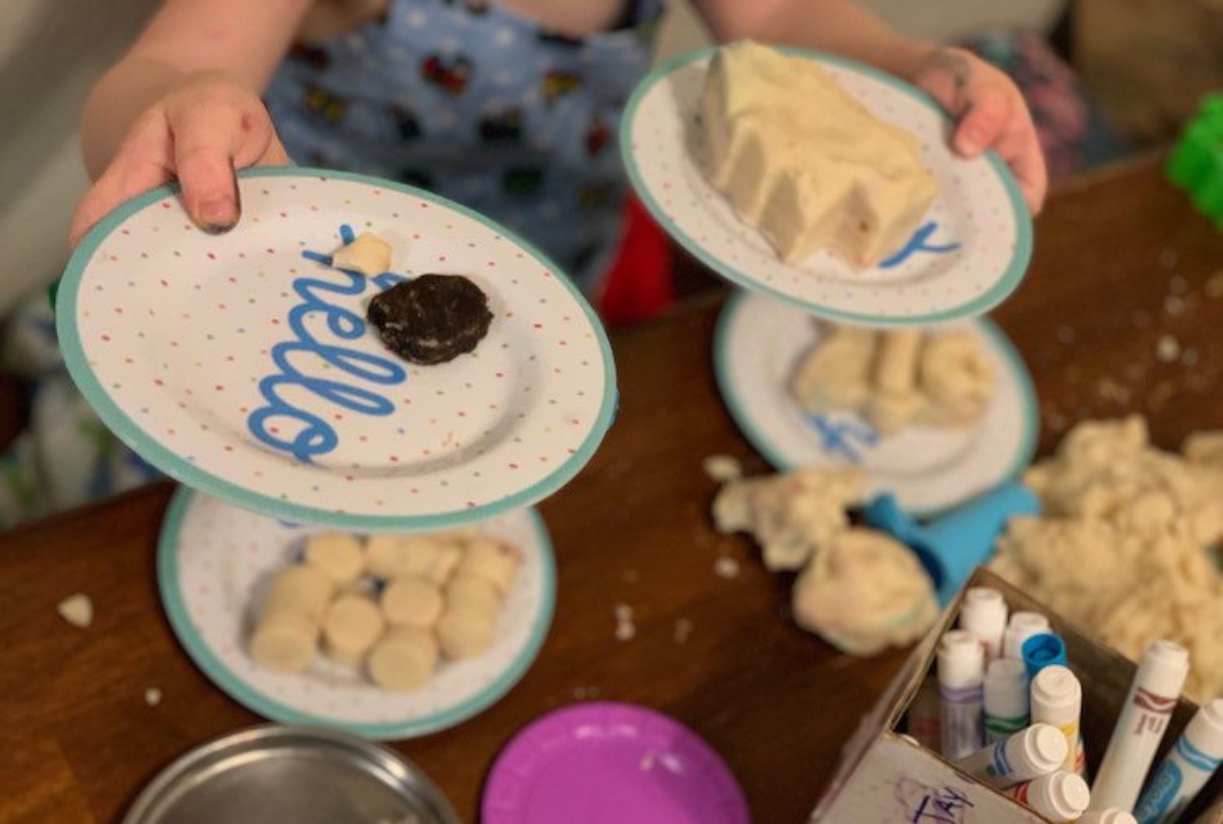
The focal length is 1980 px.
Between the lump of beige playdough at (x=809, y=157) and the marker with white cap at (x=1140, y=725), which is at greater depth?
lump of beige playdough
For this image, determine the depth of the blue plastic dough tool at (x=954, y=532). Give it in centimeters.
89.5
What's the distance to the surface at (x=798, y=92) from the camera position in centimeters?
82.6
